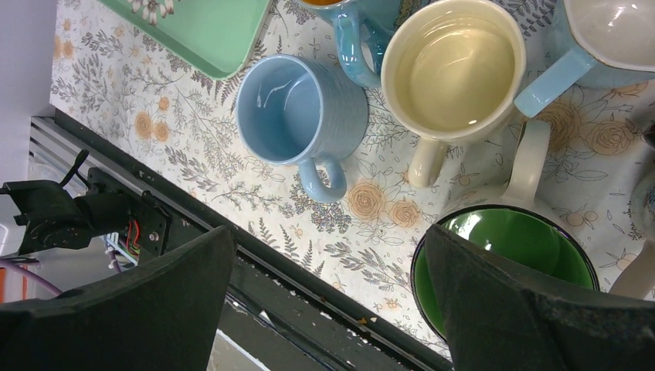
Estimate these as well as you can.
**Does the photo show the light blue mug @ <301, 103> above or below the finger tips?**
above

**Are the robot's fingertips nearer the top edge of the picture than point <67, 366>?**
yes

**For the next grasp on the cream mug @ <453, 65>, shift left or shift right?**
right

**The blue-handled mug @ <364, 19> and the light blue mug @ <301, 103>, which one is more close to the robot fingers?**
the blue-handled mug

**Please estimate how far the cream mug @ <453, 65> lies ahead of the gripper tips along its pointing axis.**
187 millimetres

